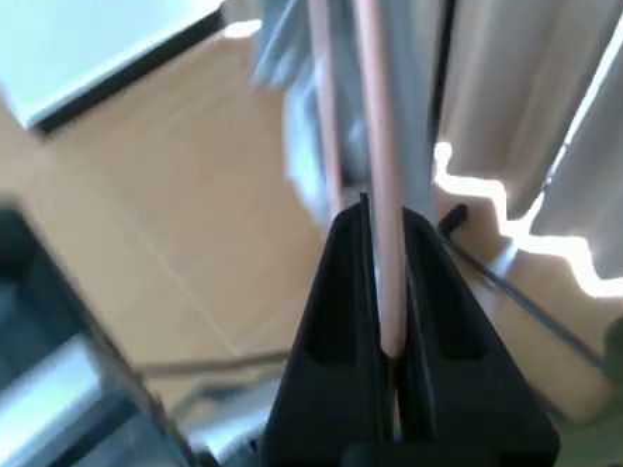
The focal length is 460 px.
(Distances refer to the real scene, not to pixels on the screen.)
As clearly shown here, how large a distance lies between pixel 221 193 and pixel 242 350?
1.534 feet

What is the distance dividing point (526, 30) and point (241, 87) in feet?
3.218

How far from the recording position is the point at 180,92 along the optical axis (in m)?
1.562

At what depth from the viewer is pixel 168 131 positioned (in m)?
1.494

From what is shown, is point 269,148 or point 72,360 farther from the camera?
point 269,148

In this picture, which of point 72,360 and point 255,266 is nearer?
point 72,360

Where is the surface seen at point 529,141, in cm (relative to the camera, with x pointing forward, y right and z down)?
(93.4, 46.1, -19.5)

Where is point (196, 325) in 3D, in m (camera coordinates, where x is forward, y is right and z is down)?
(1.182, -0.292, 0.235)

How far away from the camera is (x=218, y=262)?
124.7 centimetres

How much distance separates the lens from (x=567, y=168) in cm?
91.7

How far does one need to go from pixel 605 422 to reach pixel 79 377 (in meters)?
0.519

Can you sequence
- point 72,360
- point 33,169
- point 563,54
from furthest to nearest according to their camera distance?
point 33,169 → point 563,54 → point 72,360

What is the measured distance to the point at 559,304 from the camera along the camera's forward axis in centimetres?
104.5

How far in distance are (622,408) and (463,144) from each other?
2.483 feet

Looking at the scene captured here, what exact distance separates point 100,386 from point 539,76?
826mm

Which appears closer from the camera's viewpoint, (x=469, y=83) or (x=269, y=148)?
(x=469, y=83)

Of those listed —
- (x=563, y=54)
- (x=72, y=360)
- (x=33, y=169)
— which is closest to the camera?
(x=72, y=360)

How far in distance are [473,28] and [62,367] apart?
2.691 ft

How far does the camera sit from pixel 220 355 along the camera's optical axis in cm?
113.5

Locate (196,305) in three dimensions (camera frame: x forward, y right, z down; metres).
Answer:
(1.206, -0.298, 0.189)

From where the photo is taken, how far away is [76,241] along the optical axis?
1.376 m

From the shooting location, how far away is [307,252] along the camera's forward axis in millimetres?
1206

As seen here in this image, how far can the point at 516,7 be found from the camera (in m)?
0.729
